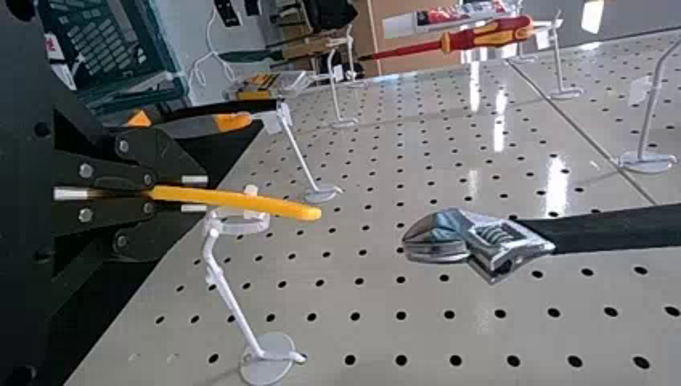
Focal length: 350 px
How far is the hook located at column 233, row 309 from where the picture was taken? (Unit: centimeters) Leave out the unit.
18.4
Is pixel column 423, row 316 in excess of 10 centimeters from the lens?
yes
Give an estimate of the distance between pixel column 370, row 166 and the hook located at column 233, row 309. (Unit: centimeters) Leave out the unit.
23.8
